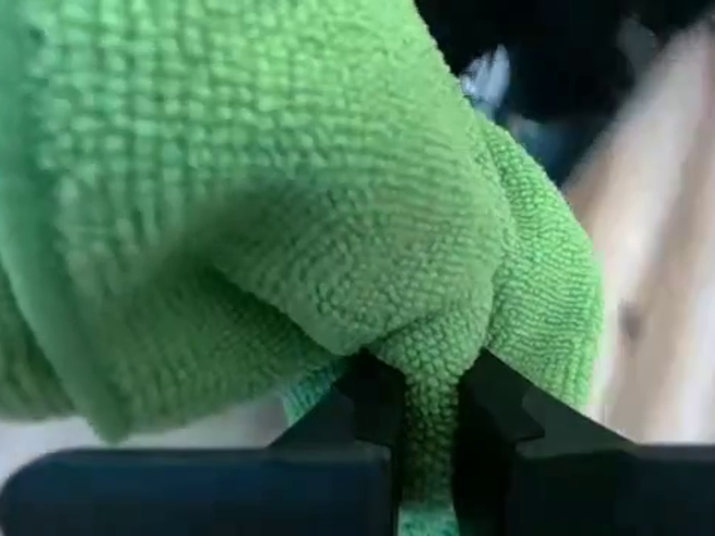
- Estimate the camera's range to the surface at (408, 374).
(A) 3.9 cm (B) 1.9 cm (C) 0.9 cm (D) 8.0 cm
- D
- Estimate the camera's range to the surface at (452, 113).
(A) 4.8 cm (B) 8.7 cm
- B
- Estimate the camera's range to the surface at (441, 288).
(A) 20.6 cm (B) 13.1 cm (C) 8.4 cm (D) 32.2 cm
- C
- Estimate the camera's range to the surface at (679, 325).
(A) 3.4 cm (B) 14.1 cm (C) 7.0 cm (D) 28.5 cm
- B
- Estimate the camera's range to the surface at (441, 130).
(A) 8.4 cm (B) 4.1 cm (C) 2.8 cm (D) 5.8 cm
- A
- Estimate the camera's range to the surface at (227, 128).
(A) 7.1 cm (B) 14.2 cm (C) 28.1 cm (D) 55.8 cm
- A
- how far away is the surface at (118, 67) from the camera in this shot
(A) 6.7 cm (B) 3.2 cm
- A
